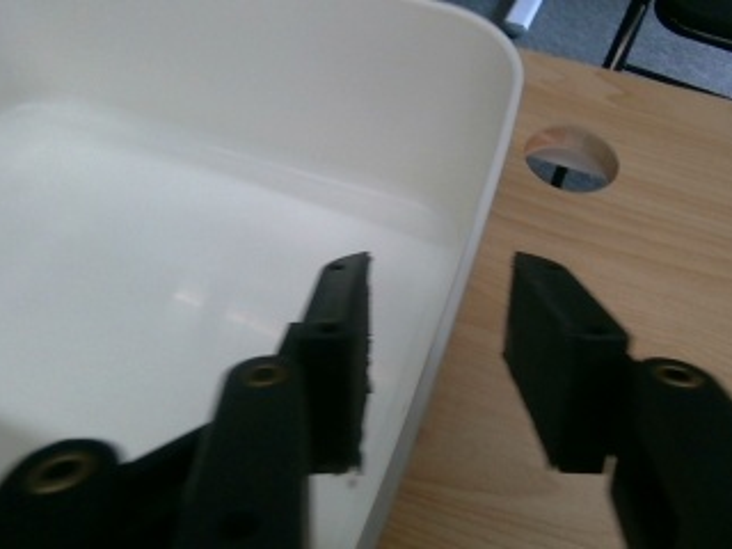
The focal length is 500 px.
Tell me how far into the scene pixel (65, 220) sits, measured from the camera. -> 229 mm
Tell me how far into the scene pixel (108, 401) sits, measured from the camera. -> 190 mm
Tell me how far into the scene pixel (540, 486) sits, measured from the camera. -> 173 mm
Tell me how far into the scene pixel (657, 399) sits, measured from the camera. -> 64 mm
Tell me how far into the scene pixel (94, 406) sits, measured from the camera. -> 189 mm
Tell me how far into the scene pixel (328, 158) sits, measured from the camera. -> 233 mm
